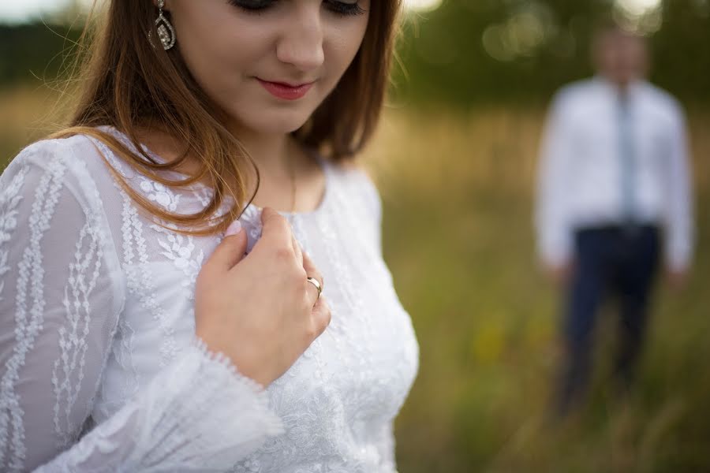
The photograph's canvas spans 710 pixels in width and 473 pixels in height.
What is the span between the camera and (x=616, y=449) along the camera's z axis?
291 centimetres

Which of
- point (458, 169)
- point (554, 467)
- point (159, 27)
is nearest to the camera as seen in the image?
point (159, 27)

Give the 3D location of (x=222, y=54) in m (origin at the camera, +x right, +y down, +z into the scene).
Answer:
(-0.23, -0.32, 1.11)

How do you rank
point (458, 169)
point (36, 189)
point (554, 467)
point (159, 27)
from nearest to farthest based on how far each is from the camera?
point (36, 189) < point (159, 27) < point (554, 467) < point (458, 169)

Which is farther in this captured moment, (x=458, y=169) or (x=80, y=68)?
(x=458, y=169)

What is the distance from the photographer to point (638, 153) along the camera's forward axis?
3.85 metres

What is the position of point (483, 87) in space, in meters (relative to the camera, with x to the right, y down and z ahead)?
(2.63, -3.05, 12.95)

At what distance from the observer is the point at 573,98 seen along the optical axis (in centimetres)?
411

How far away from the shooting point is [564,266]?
3973 mm

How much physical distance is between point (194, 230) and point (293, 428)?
39 cm

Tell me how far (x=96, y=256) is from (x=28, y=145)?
0.83ft

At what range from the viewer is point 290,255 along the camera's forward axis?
1.13m

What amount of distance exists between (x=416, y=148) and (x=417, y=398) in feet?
12.3

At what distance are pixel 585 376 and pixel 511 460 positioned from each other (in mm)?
940

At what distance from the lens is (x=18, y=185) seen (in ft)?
3.26

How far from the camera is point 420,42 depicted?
1247cm

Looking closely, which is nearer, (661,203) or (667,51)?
(661,203)

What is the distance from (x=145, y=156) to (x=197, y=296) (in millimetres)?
275

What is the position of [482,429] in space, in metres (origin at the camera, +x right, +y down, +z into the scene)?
(0.64, 0.97, 3.18)

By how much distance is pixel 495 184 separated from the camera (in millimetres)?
7211

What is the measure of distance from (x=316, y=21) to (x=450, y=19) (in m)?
13.5

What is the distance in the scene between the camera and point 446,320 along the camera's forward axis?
4.23m

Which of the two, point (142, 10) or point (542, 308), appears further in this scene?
point (542, 308)
